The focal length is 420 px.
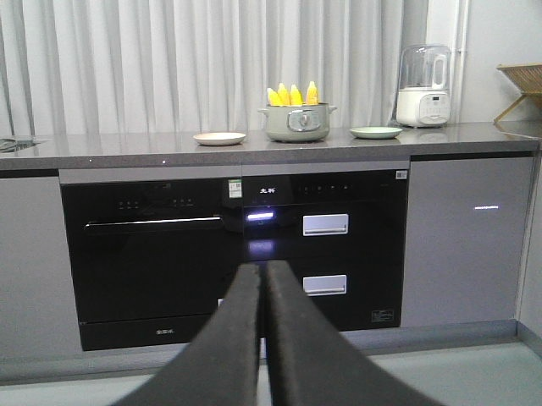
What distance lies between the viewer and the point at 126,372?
1.52 m

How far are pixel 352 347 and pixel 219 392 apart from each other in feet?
0.09

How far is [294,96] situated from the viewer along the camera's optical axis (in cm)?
162.9

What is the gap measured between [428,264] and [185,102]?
4.024 feet

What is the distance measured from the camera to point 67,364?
148.1 centimetres

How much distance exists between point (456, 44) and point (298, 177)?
1148mm

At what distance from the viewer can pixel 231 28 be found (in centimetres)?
186.3

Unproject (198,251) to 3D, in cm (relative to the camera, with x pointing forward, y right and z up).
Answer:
(143.1, -21.7, -22.9)

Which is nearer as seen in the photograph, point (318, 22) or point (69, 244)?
point (69, 244)

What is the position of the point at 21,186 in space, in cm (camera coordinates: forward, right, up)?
(130.8, -74.4, -0.5)

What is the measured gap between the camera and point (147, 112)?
1.94 m

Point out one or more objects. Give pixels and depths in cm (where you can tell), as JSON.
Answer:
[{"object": "small pale word", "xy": [165, 331], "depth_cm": 149.0}, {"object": "green-and-white sticker", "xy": [235, 188], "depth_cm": 140.2}, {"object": "corn", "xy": [292, 93], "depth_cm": 163.8}, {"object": "pot", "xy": [296, 123], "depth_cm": 145.7}, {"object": "counter", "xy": [127, 150]}, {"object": "oven", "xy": [152, 254], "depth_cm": 141.0}]

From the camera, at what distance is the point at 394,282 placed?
5.092 feet

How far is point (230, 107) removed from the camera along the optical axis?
1.95 metres

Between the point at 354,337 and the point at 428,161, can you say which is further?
the point at 354,337

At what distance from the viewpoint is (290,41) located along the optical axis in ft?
6.21

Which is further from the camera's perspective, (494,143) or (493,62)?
(493,62)

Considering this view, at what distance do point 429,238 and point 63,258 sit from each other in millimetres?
1259
